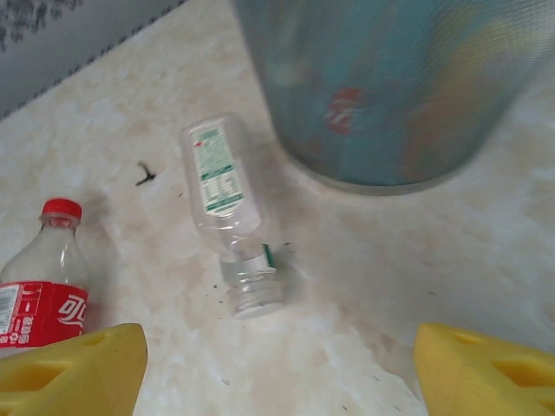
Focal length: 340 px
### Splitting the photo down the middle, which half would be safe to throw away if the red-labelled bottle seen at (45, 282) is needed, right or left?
right

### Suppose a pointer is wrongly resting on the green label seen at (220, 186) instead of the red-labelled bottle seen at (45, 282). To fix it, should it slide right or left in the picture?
left

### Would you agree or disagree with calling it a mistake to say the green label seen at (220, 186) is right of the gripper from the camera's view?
agree

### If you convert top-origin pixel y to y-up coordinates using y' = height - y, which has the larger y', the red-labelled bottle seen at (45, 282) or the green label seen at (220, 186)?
the green label

